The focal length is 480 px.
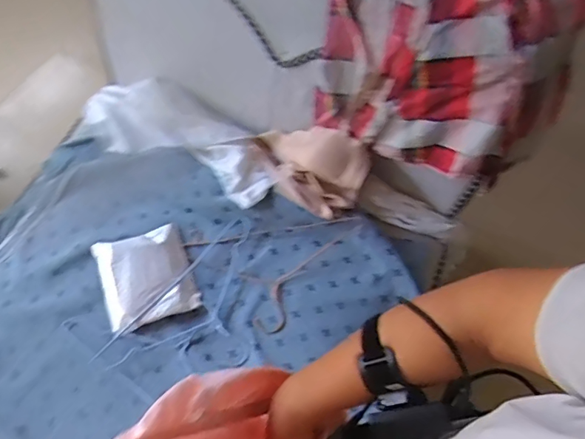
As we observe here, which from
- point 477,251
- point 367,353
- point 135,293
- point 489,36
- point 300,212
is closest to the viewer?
point 367,353

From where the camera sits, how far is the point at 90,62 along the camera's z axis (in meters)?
1.893

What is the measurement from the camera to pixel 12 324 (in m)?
0.899

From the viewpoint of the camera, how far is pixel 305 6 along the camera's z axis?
2.949ft

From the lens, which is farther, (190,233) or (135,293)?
(190,233)

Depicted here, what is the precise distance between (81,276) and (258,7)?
645mm

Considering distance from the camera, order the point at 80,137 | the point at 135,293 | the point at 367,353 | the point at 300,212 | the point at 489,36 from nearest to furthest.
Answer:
the point at 367,353 → the point at 489,36 → the point at 135,293 → the point at 300,212 → the point at 80,137

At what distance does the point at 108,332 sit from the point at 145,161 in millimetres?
367

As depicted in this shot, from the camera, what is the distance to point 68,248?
3.233 ft

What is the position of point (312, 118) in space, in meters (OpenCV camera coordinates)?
(0.043, -0.217, 1.032)

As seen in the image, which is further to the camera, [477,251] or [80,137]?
[477,251]

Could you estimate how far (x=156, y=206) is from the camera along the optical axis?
1026 millimetres

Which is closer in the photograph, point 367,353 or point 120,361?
point 367,353

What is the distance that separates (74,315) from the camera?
2.980 ft

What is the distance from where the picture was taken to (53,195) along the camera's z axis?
3.459ft

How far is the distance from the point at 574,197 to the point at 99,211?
1.145 m

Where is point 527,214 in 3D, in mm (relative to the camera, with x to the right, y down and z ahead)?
(628, -13, 1298)

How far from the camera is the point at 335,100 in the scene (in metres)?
0.965

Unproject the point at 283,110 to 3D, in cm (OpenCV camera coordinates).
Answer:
(-2.0, -24.0, 105.4)

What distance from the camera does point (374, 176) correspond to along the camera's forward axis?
3.624 ft

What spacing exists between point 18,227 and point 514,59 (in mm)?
1033

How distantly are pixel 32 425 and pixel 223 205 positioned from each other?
20.64 inches

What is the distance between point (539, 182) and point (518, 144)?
0.663ft
